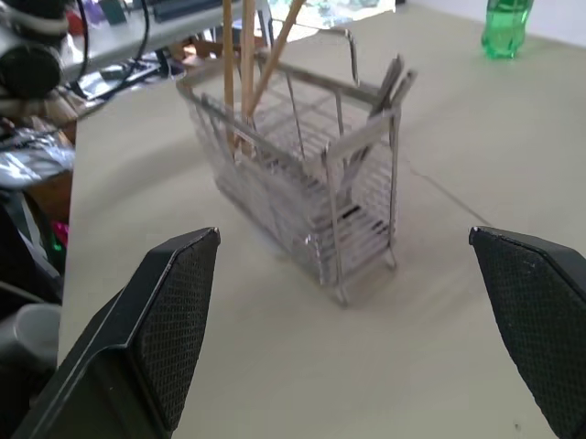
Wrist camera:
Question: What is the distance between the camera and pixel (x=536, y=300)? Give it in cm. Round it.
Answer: 7 cm

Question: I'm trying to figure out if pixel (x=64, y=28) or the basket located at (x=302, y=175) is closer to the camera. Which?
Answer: The basket located at (x=302, y=175)

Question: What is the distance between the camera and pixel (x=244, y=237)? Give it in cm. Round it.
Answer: 36 cm

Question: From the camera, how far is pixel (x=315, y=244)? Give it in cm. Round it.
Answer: 25 cm

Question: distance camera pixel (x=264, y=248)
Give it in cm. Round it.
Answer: 34 cm

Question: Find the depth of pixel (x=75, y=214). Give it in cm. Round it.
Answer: 45 cm

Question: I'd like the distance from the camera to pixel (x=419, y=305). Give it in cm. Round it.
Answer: 27 cm

